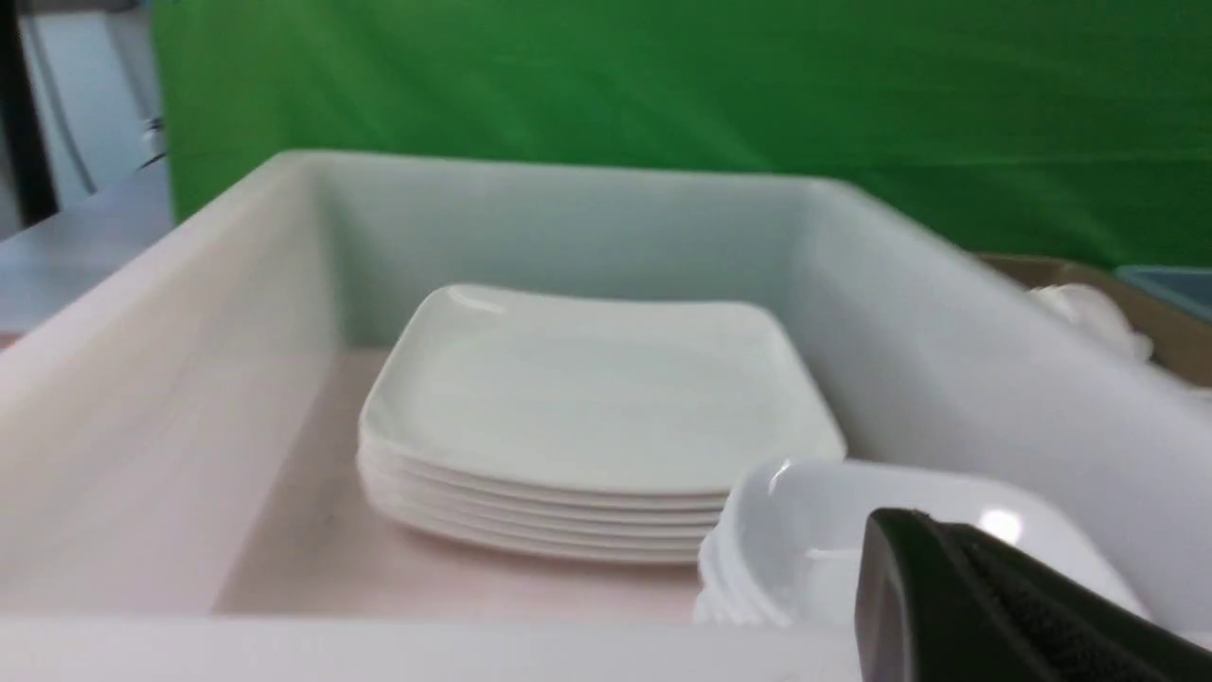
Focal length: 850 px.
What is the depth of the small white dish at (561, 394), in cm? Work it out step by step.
Actual size ≈ 23.6 cm
Edge pixels: (377, 379), (827, 409)
Size in pixels = √((827 − 377)² + (409 − 379)²) = 451 px
Distance = focal length × actual size ÷ size in pixels = 850 × 23.6 ÷ 451 = 44.5 cm
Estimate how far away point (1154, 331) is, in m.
0.591
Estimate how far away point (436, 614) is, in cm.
35.4
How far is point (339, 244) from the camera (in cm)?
58.9
